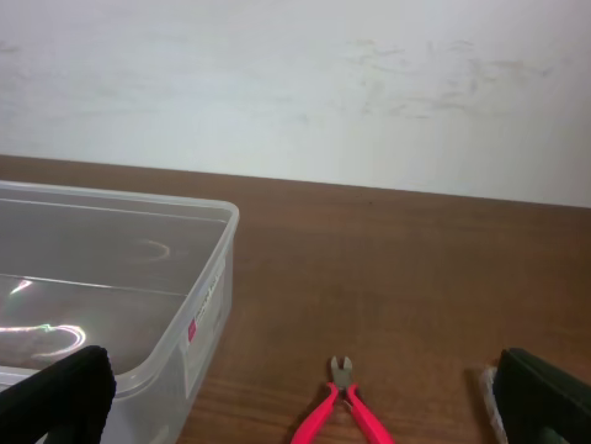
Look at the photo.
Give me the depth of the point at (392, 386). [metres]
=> 0.297 m.
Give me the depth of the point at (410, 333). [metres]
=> 0.347 m.
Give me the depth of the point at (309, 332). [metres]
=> 0.345 m.
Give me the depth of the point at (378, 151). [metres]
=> 0.597 m.
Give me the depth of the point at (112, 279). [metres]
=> 0.382 m.
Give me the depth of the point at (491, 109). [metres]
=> 0.547 m.
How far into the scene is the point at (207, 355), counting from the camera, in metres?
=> 0.301 m.
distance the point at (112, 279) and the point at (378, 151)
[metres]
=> 0.401 m.
